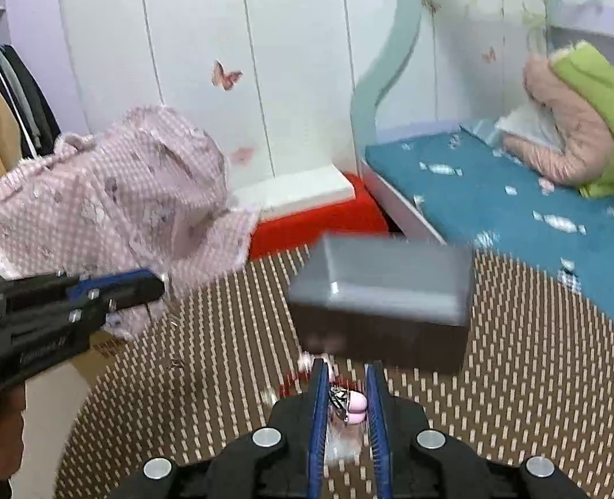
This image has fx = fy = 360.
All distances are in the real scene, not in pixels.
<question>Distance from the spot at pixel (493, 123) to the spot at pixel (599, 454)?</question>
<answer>162.4 cm</answer>
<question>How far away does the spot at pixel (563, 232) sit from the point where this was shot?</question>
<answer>81.4 cm</answer>
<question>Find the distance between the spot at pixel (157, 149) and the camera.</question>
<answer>102.9 cm</answer>
